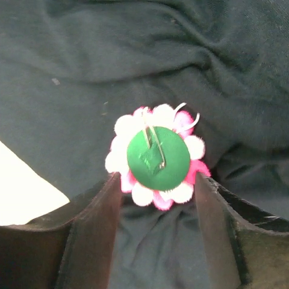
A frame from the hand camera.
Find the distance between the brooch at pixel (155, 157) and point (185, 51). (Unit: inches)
Roughly 2.5in.

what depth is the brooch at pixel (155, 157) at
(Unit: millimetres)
Depth: 149mm.

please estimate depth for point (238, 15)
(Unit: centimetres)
I'd estimate 10.9cm.

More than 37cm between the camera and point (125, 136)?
no

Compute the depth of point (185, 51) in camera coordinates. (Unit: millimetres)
124mm from the camera.

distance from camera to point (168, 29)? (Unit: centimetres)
Approximately 12.6cm.

